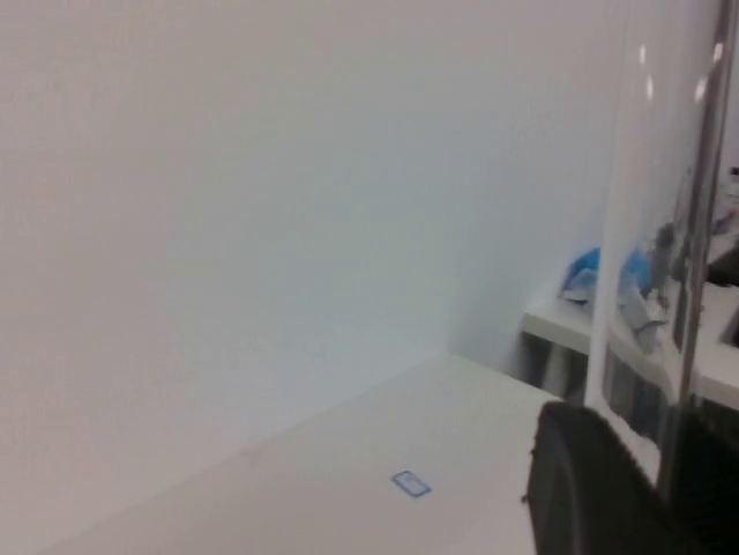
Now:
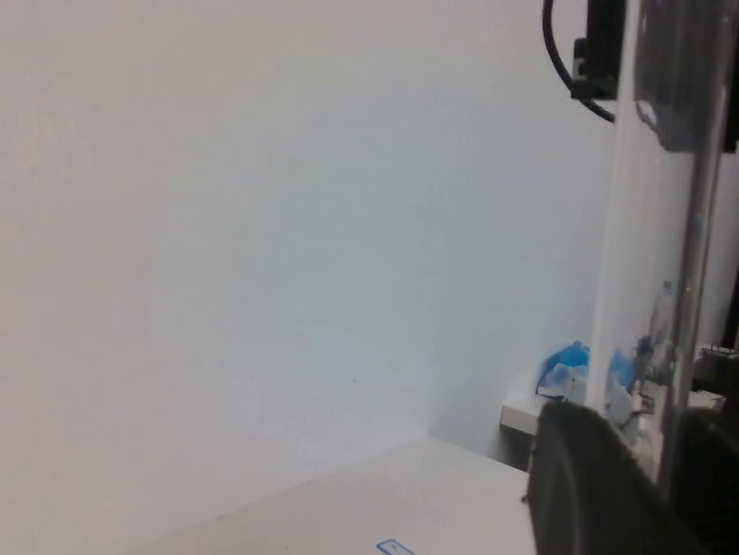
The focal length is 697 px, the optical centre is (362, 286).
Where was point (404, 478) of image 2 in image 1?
[423, 401]
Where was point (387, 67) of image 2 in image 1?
out of view
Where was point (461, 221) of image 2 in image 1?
[487, 134]
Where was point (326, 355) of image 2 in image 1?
[343, 290]
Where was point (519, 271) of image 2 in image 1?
[547, 177]
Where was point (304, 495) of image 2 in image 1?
[324, 424]
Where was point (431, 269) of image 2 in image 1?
[453, 189]
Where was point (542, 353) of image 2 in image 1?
[567, 257]
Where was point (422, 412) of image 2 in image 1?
[441, 330]
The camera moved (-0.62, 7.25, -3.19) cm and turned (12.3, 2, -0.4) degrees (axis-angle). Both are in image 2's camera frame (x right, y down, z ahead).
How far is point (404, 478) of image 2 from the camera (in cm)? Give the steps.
Same point in image 1: (423, 401)
Lens distortion: small
Corrected for the turn = (423, 401) rotated by (-12.3, -2, 0.4) degrees = (400, 563)
Parallax in y = 563 − 478 = 85 px
Pixels from centre = 563 − 286 = 277 px
Depth = (focal length × move down − pixels from centre × move ahead) / parallax = (697 × 7.25 − 277 × (-3.19)) / 85 = (5053.25 − (-883.63)) / 85 = 5936.88 / 85 = 69.8 cm
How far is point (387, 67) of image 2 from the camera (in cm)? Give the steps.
Same point in image 1: out of view, so can't triangulate
Depth by eye ≈ 62.9 cm
